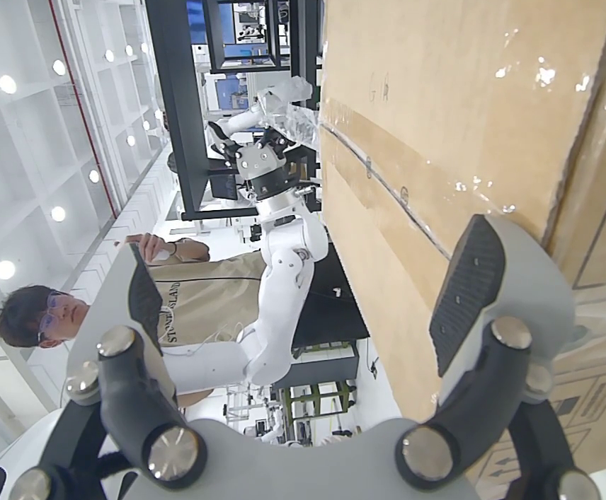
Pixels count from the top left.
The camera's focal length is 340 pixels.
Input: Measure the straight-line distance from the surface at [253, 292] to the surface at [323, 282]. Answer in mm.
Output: roughly 212 mm
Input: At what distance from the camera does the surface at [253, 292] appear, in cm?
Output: 106.5 cm, roughly.
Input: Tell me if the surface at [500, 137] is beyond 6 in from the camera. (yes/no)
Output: No.
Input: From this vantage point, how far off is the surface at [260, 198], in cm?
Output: It's roughly 56.0 cm from the lens.
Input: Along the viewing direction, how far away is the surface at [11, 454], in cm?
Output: I'd estimate 46.3 cm.
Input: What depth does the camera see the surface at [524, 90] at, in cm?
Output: It's 8.0 cm away.
